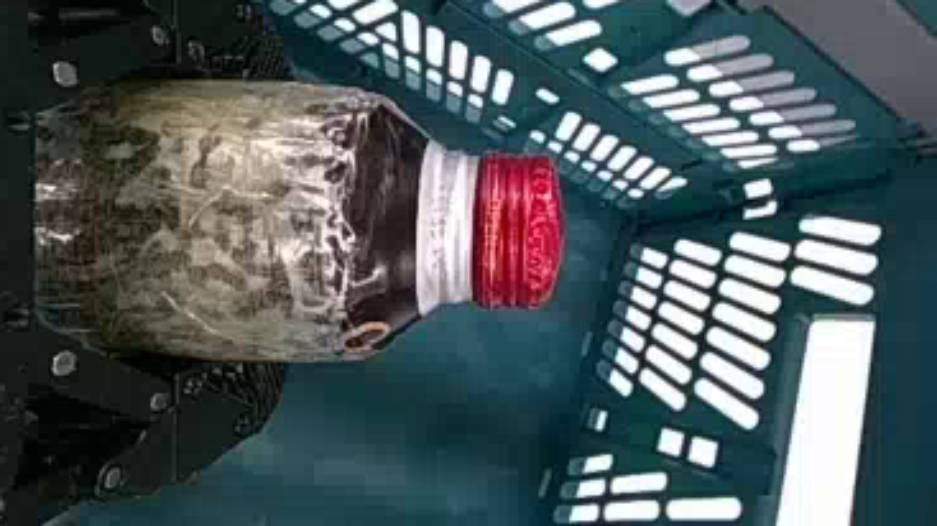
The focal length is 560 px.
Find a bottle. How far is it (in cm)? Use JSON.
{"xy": [231, 220], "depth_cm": 12.2}
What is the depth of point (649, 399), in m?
0.32
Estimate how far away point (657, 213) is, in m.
0.37
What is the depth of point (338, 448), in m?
0.31
